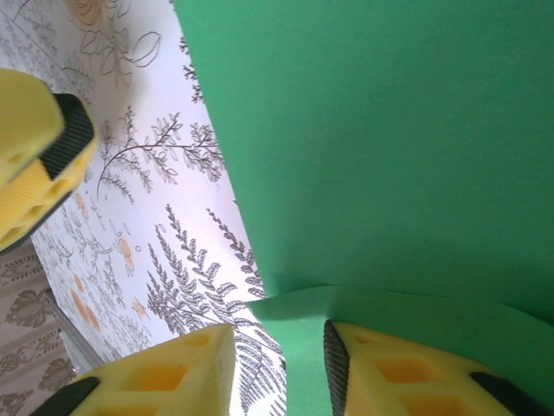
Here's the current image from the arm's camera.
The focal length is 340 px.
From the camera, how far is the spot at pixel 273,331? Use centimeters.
10.0
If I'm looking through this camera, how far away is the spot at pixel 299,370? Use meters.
0.105
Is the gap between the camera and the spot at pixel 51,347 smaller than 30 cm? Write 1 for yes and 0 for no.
0
